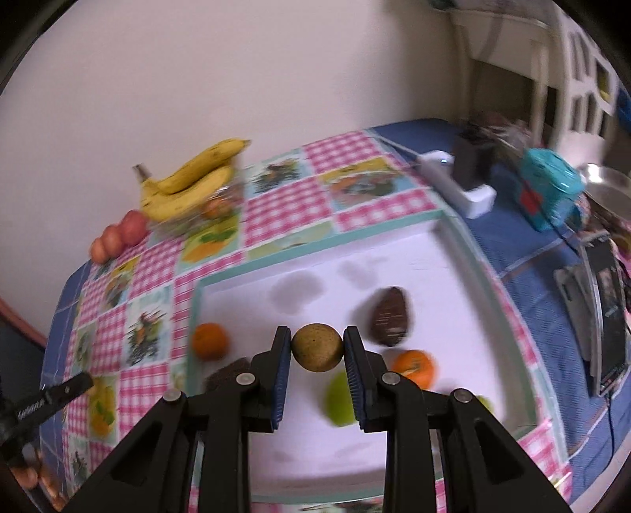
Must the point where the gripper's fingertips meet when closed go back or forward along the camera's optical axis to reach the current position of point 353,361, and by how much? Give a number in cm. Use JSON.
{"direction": "back", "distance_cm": 4.1}

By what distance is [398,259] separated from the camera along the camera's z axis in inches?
9.39

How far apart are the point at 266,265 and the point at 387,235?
135mm

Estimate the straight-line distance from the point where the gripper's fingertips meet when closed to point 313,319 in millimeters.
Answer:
98

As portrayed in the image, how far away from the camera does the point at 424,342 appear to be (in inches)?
7.34

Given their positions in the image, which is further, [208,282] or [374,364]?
[208,282]

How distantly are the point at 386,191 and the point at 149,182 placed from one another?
39.0 cm

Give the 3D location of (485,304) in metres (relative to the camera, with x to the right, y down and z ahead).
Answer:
(0.156, 0.031, 0.180)

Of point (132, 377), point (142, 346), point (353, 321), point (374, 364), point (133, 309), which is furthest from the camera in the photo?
point (133, 309)

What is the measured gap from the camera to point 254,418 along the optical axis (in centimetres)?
6.3

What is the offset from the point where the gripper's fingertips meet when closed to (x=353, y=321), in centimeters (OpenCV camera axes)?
(3.5, 0.9, 8.7)

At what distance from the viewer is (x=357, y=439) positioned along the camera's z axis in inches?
6.18

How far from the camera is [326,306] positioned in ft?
0.760

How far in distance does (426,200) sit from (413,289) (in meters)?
0.126

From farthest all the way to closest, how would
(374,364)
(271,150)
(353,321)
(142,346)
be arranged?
(271,150)
(142,346)
(353,321)
(374,364)

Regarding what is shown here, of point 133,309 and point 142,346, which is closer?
point 142,346

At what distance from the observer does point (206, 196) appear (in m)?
0.331

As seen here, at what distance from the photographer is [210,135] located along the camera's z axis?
39.1 cm

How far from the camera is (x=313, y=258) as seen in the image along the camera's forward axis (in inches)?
10.14

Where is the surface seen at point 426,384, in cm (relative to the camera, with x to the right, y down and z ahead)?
(8.0, 8.1, 14.6)

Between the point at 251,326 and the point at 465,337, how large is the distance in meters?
0.207

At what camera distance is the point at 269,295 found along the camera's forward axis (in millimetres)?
255

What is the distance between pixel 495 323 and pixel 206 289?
30.6 cm

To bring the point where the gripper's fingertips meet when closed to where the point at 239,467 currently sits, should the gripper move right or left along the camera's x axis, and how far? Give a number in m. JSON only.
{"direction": "left", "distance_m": 0.019}

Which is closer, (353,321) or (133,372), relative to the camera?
(353,321)

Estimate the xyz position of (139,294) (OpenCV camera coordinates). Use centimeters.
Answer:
(-29.0, 4.0, 32.5)

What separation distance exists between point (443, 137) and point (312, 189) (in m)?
0.286
